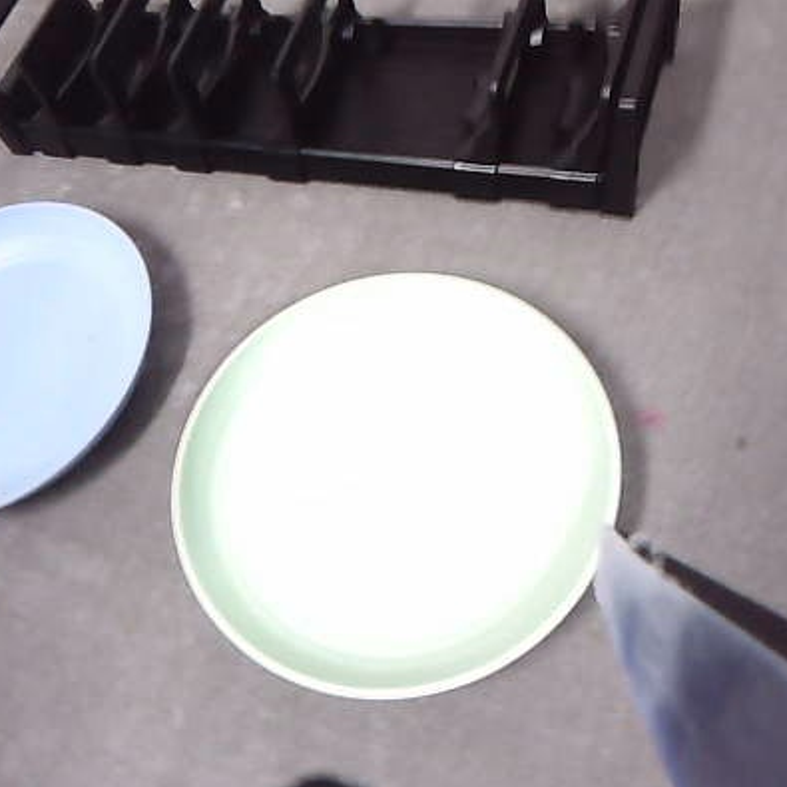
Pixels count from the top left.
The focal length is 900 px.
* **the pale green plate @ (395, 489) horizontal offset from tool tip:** 40 millimeters to the right.
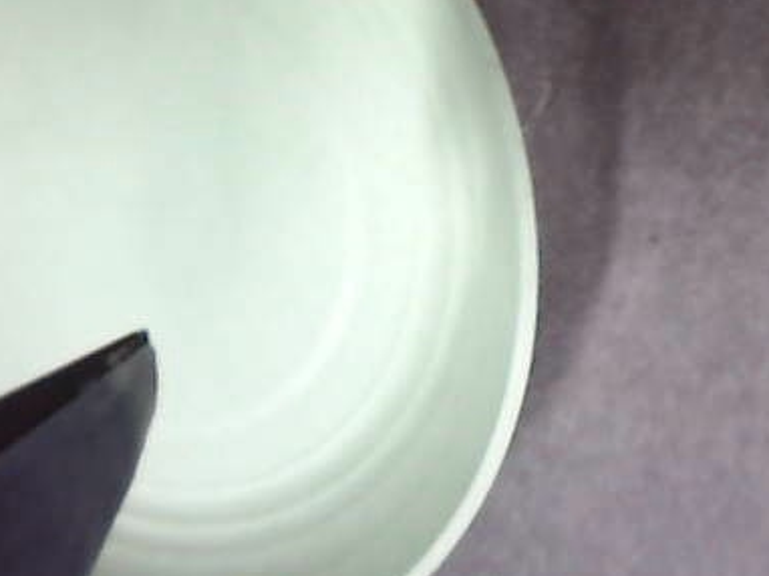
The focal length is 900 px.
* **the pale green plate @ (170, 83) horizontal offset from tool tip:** 71 millimeters to the left.
